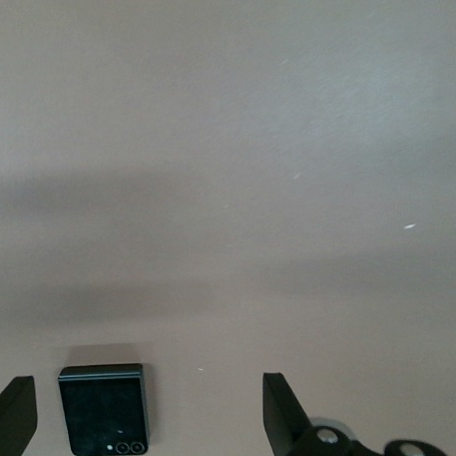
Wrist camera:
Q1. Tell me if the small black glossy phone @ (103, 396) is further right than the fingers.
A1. No

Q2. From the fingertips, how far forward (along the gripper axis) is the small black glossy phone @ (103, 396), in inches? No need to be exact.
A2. 6

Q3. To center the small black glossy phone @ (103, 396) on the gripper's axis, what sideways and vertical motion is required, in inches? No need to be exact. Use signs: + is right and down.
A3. (-2, 4)

